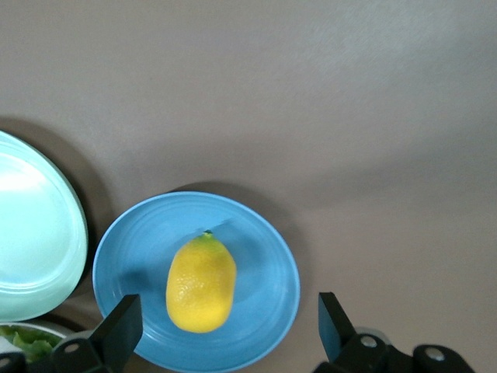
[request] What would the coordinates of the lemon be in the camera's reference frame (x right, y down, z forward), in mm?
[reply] [-38, 69, 244]
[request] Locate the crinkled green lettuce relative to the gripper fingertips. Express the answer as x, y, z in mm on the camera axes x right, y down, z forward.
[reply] [-219, 108, 157]
